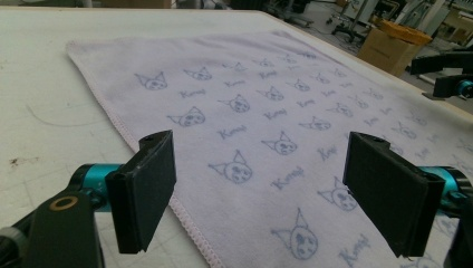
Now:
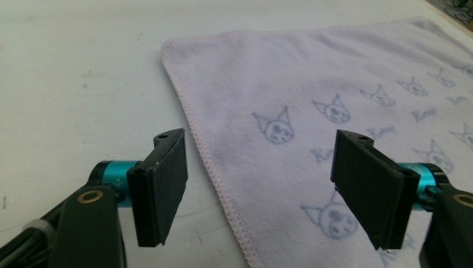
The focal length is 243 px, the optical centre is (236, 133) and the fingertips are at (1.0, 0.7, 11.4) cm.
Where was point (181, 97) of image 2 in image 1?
[83, 73]
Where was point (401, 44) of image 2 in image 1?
[259, 42]
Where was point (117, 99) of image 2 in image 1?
[30, 75]
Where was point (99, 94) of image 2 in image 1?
[15, 72]
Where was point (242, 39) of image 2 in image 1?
[133, 42]
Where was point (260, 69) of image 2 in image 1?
[147, 58]
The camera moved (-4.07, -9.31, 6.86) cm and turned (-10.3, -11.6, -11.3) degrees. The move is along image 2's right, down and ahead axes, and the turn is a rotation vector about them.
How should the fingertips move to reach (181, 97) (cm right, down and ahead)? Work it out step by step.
In image 1: (83, 73)
Lens distortion: small
Corrected for the turn = (83, 73) rotated by (10.3, 11.6, 11.3) degrees = (155, 8)
Shift in y = 8 - 97 = -89 px
Pixels from centre = 8 - 133 = -125 px
Depth = (focal length * move down - pixels from centre * move ahead) / shift = (243 * (-9.31) - (-125) * 6.86) / (-89) = (-2262.33 - (-857.5)) / (-89) = -1404.83 / (-89) = 15.8 cm
Right of the camera = (x - centre x) * depth / focal length = (181 - 236) * 15.8 / 243 = -3.6 cm
Down from the camera = (y - centre y) * depth / focal length = (97 - 133) * 15.8 / 243 = -2.3 cm
Offset = (right, down, depth) - fingertips = (-3.6, -2.3, 15.8) - (1.0, 0.7, 11.4) = (-4.6, -3.0, 4.4) cm
If I closed now, would that point be between the fingertips? no
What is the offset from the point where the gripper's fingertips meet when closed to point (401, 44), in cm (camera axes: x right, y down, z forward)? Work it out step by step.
In image 1: (259, 42)
Lens distortion: small
Corrected for the turn = (259, 42) rotated by (10.3, 11.6, 11.3) degrees = (340, -6)
Shift in x = 340 - 401 = -61 px
Pixels from centre = 340 - 236 = 104 px
Depth = (focal length * move right - pixels from centre * move ahead) / shift = (243 * (-4.07) - 104 * 6.86) / (-61) = (-989.01 - 713.44) / (-61) = -1702.45 / (-61) = 27.9 cm
Right of the camera ≈ 19.1 cm
Down from the camera ≈ -10.4 cm
Offset = (right, down, depth) - fingertips = (19.1, -10.4, 27.9) - (1.0, 0.7, 11.4) = (18.1, -11.1, 16.5) cm
If I closed now, would that point be between the fingertips? no
